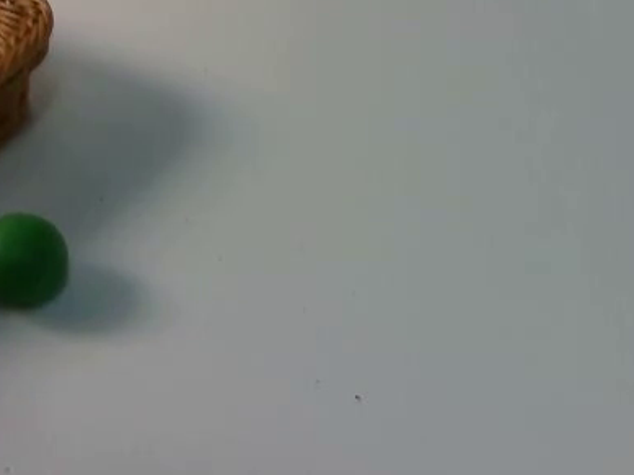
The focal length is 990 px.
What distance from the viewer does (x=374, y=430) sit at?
0.444 metres

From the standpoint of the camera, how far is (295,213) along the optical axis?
1.767 ft

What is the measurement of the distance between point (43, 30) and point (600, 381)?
34.5 cm

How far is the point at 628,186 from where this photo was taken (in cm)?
54.8

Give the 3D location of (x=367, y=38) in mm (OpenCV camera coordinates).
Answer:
(33, -128, 644)

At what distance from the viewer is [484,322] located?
0.485m

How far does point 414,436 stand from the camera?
0.442m

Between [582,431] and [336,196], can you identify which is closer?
[582,431]

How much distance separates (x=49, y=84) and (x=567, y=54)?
1.053ft

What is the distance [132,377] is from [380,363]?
116mm

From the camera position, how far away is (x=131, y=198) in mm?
549

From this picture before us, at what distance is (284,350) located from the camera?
47.6 cm

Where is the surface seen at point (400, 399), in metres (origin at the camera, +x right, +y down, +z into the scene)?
(0.038, 0.075, 0.455)

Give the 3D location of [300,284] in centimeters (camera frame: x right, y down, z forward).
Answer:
(-0.8, 2.4, 50.4)

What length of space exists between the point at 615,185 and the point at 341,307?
0.577 ft

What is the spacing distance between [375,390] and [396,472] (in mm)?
43

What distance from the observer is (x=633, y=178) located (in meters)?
0.552

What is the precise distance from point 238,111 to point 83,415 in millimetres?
219

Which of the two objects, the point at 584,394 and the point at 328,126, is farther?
the point at 328,126

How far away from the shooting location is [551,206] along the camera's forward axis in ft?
1.765

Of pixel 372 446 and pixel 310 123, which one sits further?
pixel 310 123
